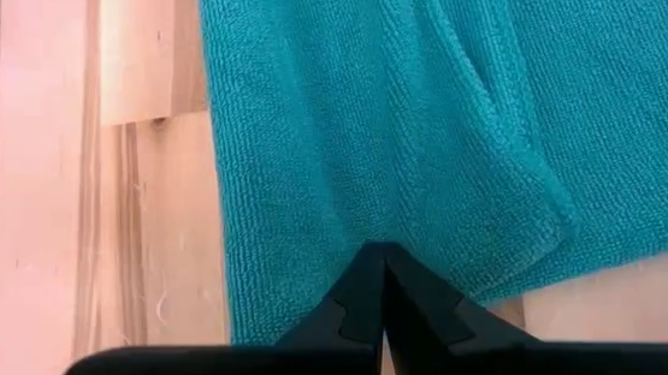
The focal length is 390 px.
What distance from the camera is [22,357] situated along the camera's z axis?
0.442ft

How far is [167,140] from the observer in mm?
134

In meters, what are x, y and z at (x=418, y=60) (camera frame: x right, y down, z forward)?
(0.025, -0.037, 0.116)

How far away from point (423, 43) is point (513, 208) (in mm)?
55

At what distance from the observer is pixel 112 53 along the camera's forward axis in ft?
0.475

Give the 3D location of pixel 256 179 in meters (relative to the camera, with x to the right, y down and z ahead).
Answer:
(-0.023, -0.002, 0.119)

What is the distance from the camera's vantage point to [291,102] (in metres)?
0.124

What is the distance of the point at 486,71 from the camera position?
11.2 cm

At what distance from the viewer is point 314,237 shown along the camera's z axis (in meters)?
0.115

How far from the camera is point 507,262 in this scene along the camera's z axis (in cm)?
10.1

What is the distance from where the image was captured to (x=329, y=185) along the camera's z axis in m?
0.118

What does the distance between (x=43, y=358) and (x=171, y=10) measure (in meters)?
0.127

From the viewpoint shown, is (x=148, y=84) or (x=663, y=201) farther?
(x=148, y=84)

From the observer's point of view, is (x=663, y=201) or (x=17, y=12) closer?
(x=663, y=201)

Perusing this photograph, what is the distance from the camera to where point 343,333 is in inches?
2.34

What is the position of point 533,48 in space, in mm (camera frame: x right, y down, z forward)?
(58, -40, 112)

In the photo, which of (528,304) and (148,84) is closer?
(528,304)

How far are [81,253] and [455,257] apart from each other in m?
0.123

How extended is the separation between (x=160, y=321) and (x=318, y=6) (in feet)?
0.370

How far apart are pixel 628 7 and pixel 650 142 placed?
0.039 metres

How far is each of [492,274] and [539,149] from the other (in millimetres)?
37
